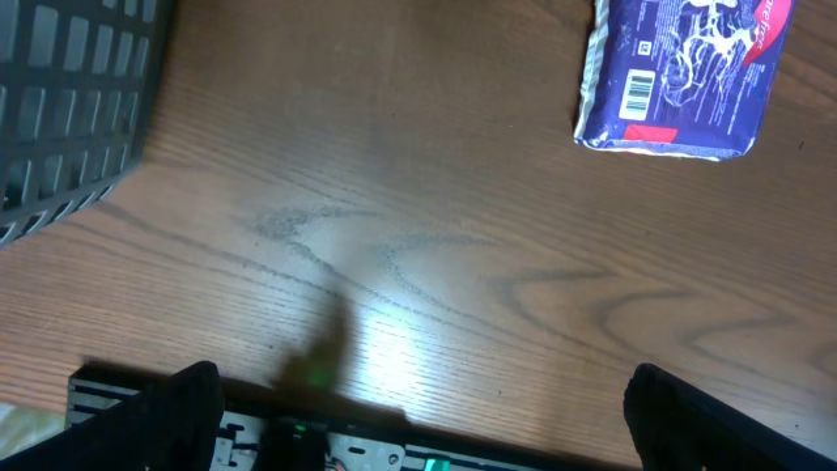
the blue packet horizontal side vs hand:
Right
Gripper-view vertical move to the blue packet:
Up
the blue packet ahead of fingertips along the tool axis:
25.3 centimeters
